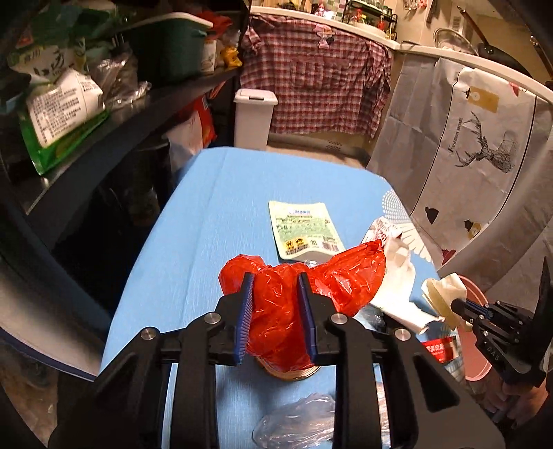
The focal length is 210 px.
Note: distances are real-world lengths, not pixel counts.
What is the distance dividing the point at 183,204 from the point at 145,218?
168 millimetres

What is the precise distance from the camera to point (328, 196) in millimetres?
393

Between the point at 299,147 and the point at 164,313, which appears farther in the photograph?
the point at 299,147

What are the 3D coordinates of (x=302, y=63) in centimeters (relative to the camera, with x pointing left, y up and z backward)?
(-13.2, 82.7, -84.8)

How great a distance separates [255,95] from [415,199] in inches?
31.71

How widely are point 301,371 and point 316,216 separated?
23.9 cm

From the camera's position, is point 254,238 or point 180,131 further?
point 180,131

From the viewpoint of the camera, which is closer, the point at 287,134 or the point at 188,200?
the point at 188,200

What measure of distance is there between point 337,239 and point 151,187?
0.378 meters

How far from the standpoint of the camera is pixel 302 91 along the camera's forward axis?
3.161ft

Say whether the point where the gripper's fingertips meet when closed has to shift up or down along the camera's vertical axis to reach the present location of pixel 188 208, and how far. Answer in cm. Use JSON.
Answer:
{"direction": "up", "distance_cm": 6.0}

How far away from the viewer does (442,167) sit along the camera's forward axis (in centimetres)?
53.5

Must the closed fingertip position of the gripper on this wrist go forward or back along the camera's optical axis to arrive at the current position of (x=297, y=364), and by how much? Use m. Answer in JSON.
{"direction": "back", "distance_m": 0.023}

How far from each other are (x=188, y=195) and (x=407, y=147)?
0.895 meters

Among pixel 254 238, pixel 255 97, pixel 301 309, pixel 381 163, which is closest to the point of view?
pixel 301 309

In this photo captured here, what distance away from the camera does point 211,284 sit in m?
0.230

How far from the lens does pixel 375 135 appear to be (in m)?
1.068

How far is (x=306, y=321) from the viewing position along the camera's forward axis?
0.083m

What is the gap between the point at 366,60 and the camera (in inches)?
31.81

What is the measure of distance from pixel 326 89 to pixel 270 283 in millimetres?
1161

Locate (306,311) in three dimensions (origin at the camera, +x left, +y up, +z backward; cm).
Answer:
(-1.2, -3.6, -8.3)

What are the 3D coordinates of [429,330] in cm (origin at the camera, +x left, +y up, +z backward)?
(-21.6, -14.9, -21.7)

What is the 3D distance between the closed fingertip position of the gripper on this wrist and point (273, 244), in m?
0.160

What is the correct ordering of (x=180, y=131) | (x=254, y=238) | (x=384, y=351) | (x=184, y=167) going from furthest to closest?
(x=184, y=167) > (x=180, y=131) > (x=254, y=238) > (x=384, y=351)

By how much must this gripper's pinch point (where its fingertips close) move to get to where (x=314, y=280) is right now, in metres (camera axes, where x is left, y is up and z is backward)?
(-0.024, -0.001, -0.002)

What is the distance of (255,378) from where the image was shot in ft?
0.542

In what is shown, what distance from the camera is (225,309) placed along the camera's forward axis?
83mm
